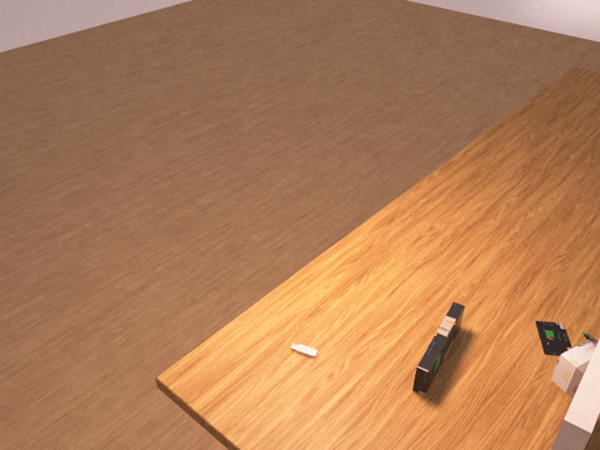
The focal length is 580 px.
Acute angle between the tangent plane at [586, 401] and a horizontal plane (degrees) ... 0
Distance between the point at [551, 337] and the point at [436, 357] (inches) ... 11
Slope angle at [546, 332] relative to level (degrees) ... 0
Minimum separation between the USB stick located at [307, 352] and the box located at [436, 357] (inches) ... 7
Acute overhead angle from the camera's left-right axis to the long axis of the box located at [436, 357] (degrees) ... 59
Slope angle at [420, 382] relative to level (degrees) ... 90
